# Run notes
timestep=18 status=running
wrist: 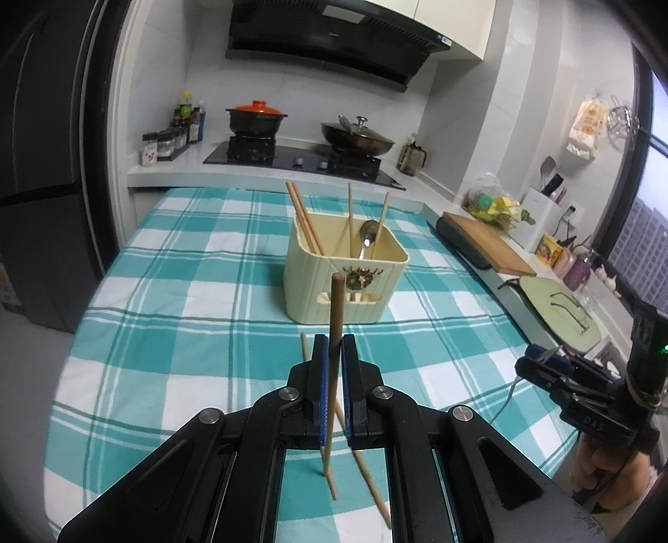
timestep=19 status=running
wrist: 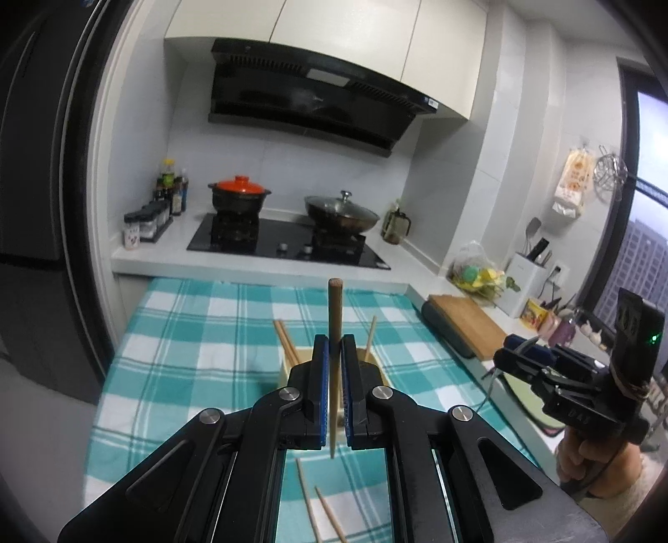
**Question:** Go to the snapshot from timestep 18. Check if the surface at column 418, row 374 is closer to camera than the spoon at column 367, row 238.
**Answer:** Yes.

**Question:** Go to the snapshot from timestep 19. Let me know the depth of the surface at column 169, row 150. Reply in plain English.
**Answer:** Approximately 0.914 m.

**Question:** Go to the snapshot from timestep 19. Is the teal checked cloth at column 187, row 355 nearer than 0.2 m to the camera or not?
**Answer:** No.

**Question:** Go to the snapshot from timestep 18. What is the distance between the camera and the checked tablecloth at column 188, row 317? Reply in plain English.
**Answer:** The camera is 0.326 m from the checked tablecloth at column 188, row 317.

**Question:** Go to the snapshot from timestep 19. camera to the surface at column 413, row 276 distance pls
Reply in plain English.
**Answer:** Close to 0.981 m.

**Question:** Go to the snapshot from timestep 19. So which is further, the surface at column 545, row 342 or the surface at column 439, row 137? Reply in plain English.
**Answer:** The farther one is the surface at column 439, row 137.

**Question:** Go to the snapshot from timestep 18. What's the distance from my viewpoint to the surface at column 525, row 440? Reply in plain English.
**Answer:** That's 0.257 m.

